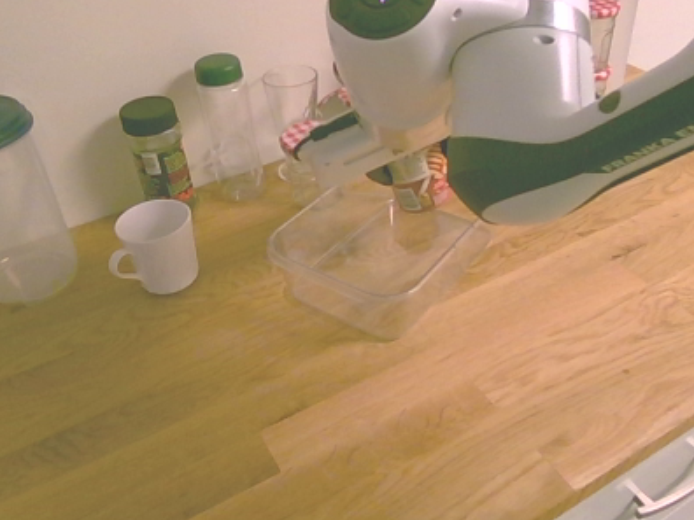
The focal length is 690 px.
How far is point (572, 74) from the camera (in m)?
0.44
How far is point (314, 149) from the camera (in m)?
0.60
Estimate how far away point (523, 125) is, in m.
0.43
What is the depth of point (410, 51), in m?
0.43
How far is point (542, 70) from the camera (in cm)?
43.7
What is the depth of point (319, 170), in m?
0.62
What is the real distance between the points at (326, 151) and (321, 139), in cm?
1.3
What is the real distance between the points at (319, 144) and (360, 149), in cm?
3.7
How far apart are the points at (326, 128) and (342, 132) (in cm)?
1.8
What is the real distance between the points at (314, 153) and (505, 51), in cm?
21.4
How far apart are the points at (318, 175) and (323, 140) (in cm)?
4.5
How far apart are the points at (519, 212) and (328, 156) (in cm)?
20.5
